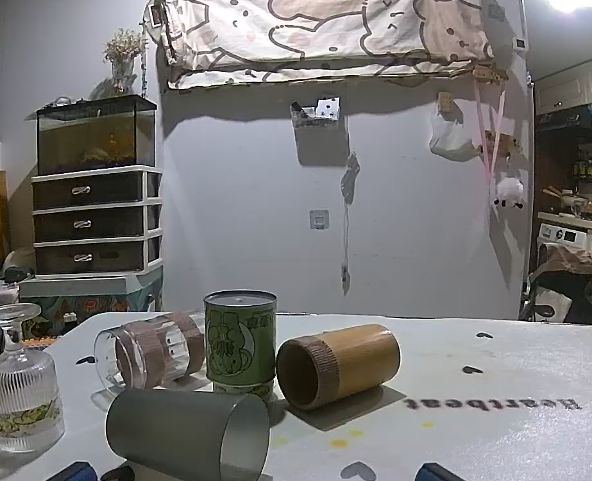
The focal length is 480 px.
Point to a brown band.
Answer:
[152,353]

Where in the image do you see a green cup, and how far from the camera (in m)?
(240, 344), 0.441 m

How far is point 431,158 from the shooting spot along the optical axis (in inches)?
53.75

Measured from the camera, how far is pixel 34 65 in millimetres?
1348

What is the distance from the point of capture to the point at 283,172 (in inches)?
54.40

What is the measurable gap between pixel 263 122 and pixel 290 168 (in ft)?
0.514

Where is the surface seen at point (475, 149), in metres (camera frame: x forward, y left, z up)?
(1.353, -0.532, 0.292)

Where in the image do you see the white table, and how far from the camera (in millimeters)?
(482,465), 347 millimeters

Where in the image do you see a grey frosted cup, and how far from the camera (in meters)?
(187, 439), 0.290 meters

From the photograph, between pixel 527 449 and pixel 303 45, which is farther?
pixel 303 45

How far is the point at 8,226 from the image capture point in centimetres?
138.6

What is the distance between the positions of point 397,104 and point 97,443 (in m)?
1.236

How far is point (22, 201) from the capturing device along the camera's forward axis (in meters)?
1.382

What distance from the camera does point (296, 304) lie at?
1410 millimetres

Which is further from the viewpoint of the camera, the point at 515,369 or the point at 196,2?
the point at 196,2

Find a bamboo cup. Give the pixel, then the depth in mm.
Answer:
(338, 365), 438 mm

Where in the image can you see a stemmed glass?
(22, 385)

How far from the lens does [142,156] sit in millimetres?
1242

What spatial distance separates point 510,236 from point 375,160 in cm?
47.4

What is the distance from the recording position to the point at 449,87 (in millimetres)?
1334

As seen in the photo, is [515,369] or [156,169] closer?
[515,369]

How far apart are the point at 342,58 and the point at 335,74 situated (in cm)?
5.4

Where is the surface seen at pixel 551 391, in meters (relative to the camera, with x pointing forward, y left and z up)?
(0.498, -0.312, -0.163)
